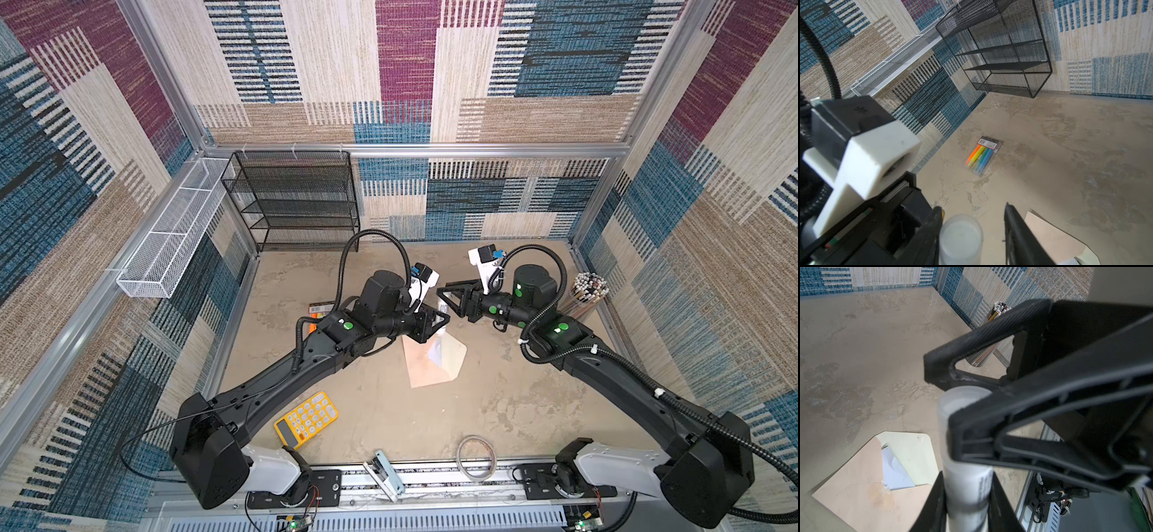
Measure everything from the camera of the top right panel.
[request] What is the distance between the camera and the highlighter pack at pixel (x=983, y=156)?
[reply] approx. 52.7 cm
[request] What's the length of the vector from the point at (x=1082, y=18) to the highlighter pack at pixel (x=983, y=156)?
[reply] approx. 45.4 cm
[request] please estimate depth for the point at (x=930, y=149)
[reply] approx. 77.2 cm
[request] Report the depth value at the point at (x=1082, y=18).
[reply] approx. 38.0 cm
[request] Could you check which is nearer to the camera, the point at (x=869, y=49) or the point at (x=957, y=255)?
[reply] the point at (x=957, y=255)
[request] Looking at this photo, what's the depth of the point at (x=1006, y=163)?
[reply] approx. 47.5 cm
